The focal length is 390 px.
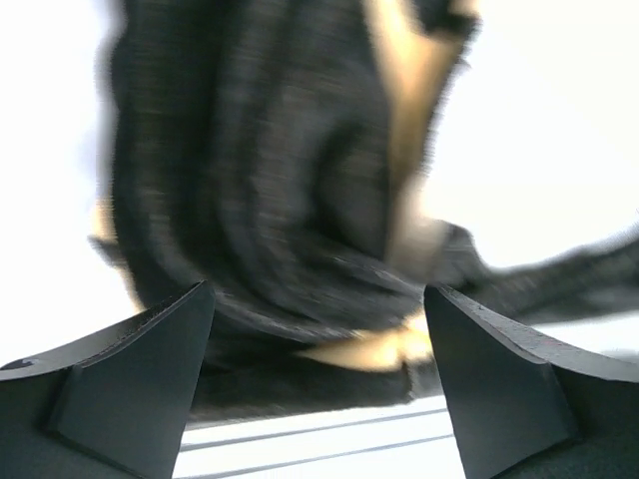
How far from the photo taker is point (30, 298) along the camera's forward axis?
27.4cm

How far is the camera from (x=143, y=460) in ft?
0.309

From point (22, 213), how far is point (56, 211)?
0.067ft

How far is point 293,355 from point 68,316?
177 millimetres

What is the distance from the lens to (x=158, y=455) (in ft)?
0.336

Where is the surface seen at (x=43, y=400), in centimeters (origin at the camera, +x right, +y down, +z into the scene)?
(-4.4, 2.4, 6.1)

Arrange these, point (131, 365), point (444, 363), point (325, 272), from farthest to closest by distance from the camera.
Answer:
1. point (325, 272)
2. point (444, 363)
3. point (131, 365)

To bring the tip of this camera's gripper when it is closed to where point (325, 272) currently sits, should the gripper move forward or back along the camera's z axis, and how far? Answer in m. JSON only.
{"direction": "forward", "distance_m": 0.055}

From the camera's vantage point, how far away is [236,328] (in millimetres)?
215

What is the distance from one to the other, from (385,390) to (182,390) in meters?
0.140

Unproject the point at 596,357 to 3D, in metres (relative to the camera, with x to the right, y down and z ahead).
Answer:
(0.056, 0.023, 0.079)

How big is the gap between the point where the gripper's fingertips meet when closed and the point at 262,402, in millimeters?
109

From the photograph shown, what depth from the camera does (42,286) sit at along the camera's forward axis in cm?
27.5

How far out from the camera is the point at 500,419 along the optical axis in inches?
3.49

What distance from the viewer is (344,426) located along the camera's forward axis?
361mm

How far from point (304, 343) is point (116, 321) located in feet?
0.519

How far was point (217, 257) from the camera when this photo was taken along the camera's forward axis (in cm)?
20.4

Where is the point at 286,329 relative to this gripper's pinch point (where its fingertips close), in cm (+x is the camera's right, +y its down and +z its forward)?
(-1.8, 2.8, 6.3)

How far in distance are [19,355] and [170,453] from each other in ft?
0.782

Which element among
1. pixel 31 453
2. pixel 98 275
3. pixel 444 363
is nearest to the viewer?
pixel 31 453

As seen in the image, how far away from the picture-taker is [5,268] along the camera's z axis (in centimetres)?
26.7

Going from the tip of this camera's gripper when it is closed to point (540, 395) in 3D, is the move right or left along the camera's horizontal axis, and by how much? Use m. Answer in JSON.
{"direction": "right", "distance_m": 0.042}

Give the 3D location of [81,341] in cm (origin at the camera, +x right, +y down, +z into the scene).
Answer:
(-5.6, 2.2, 9.0)

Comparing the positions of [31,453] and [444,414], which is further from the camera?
[444,414]

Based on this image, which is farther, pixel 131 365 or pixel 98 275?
pixel 98 275

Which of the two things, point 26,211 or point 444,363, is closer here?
point 444,363
